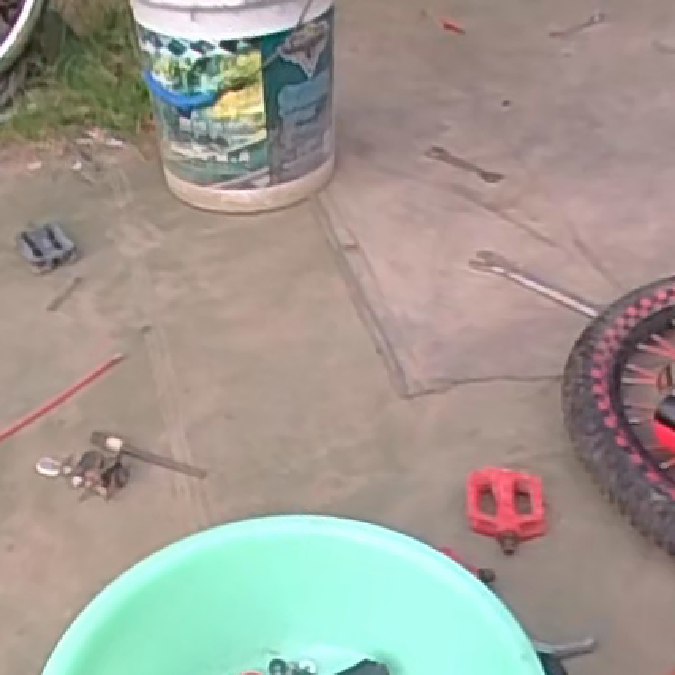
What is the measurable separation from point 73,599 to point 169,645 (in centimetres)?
15.5

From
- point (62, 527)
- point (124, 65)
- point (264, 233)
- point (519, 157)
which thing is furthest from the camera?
point (124, 65)

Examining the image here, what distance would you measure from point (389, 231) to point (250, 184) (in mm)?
221

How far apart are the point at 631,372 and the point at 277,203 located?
24.29 inches

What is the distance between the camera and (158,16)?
1.325 m

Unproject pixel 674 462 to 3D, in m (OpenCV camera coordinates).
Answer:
(0.328, 0.122, 0.994)

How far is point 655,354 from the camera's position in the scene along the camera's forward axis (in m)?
1.121

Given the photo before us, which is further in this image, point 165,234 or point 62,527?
point 165,234

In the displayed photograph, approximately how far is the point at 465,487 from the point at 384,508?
0.085 m

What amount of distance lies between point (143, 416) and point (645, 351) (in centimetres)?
56.3

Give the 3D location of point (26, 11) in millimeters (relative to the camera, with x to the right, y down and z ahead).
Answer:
(-583, -610, 1866)

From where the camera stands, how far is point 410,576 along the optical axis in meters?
0.793

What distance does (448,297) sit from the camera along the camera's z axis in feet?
4.320

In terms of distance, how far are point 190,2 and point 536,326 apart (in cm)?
60.4

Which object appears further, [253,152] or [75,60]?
[75,60]

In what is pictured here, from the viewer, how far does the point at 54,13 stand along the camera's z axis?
2084 mm

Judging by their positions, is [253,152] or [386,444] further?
[253,152]

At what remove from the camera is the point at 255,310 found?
131.6cm

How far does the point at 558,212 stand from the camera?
1435 millimetres

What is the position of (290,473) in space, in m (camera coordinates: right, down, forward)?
(-0.050, 0.143, 1.053)

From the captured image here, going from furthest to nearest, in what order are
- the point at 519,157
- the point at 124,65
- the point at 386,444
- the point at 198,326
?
the point at 124,65 > the point at 519,157 > the point at 198,326 > the point at 386,444

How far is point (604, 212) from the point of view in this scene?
1.453 m

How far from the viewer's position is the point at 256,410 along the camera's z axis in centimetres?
114.1
